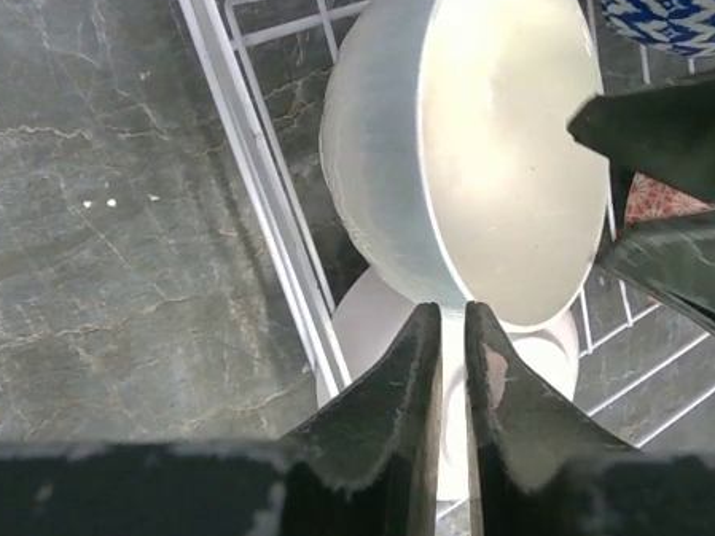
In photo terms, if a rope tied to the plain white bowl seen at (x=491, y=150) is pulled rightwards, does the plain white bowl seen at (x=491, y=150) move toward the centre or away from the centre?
away from the centre
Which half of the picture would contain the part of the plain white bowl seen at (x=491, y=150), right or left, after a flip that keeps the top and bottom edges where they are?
left
